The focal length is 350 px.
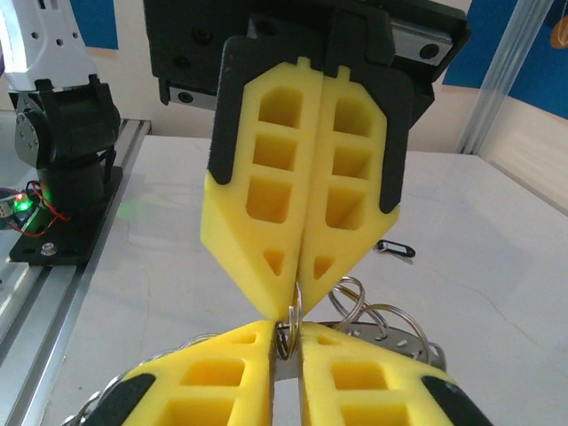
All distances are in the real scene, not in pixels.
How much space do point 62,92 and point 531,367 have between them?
49.7 cm

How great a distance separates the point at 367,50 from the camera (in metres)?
0.095

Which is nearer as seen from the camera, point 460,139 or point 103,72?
point 103,72

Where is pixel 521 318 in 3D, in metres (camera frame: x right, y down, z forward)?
(0.252, 0.111, 0.363)

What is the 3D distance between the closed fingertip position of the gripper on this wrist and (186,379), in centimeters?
3.4

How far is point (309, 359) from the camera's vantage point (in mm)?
70

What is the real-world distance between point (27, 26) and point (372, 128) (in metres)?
0.336

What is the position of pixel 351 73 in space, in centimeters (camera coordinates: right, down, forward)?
(1.9, -3.8, 9.4)

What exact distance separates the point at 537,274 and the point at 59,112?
0.563m

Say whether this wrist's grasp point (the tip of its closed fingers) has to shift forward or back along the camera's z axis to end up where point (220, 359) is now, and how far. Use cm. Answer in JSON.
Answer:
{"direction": "back", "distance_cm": 2.2}

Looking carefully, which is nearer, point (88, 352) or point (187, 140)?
point (88, 352)

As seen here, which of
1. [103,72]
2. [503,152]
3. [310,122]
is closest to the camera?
[310,122]

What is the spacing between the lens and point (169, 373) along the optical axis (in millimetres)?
65

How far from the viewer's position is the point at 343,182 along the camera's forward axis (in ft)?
0.298

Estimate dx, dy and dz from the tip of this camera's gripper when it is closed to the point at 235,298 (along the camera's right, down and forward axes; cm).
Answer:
(-4.6, 4.8, 23.9)

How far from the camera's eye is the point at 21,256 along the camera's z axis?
0.333 meters

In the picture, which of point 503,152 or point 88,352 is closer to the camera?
point 88,352

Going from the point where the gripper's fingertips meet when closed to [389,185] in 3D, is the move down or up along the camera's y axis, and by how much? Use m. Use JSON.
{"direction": "up", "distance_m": 0.041}

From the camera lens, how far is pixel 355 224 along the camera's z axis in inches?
3.72

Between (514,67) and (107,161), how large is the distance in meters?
0.797

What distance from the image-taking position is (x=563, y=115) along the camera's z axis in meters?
0.631

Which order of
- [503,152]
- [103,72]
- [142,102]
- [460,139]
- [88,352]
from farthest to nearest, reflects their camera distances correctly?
[460,139]
[503,152]
[142,102]
[103,72]
[88,352]

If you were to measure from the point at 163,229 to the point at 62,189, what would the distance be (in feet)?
0.368

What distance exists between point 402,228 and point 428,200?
11.8 cm

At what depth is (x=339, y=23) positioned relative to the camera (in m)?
0.095

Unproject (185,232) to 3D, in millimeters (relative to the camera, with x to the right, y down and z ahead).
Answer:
(-113, 22, 408)

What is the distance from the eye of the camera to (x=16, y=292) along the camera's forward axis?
1.005ft
